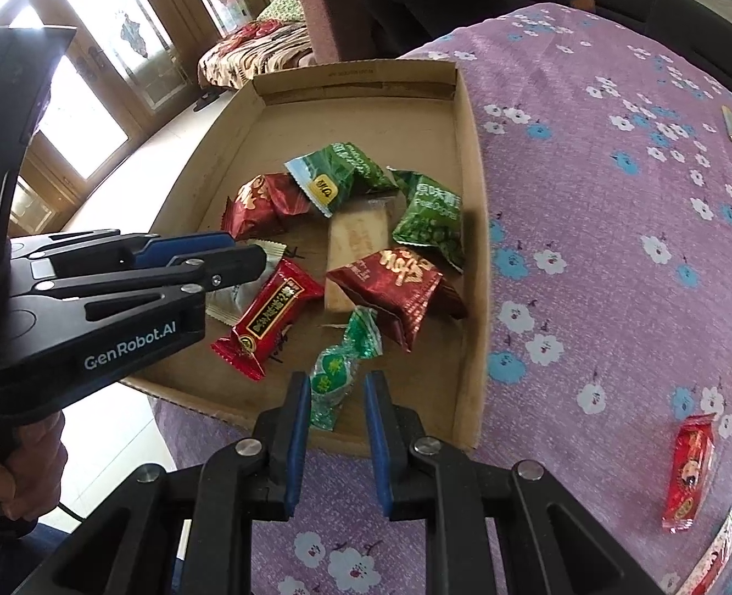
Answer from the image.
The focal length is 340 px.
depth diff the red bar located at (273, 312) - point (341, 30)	-82.6 centimetres
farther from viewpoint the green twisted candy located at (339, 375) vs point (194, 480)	The green twisted candy located at (339, 375)
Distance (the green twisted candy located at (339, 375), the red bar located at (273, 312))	4.9 centimetres
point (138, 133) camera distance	213.6 centimetres
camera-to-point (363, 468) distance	14.8 centimetres
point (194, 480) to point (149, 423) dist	127.3 centimetres
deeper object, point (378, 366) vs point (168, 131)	Point (168, 131)
